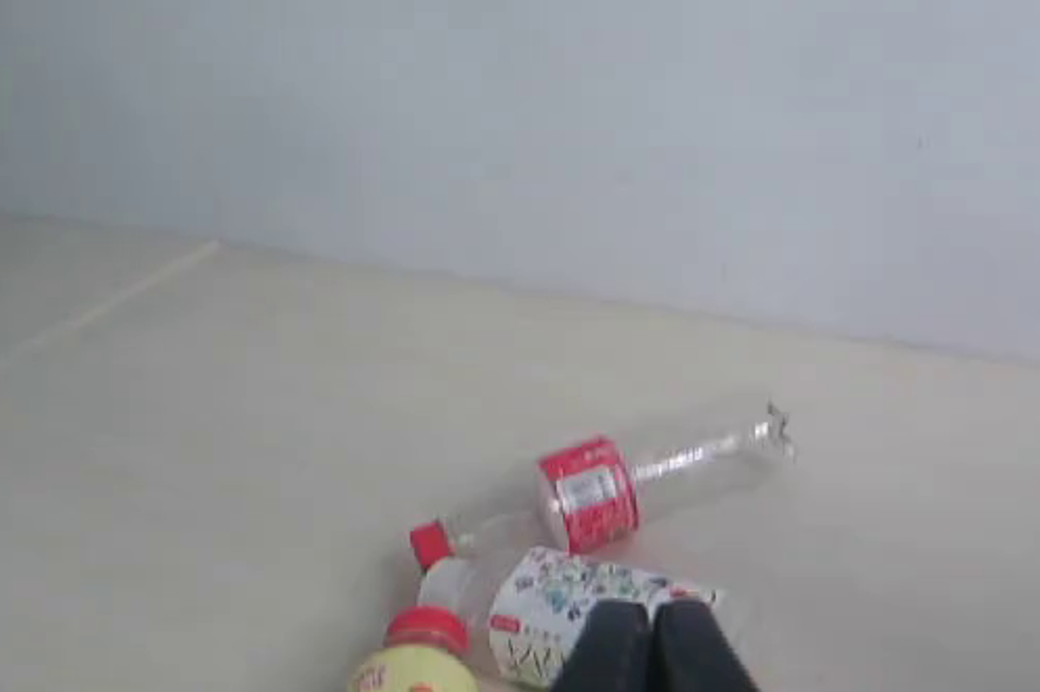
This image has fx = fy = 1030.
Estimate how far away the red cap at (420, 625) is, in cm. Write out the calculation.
True size ≈ 3.9 cm
Edges: (392, 621), (468, 634)
Size in pixels = √((468 − 392)² + (634 − 621)²) = 77 px
Distance from the camera = focal length × true size / size in pixels = 1030 × 3.9 / 77 = 52.2 cm
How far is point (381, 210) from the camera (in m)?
0.98
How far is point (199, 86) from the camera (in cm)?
99.6
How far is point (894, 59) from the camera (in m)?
0.68
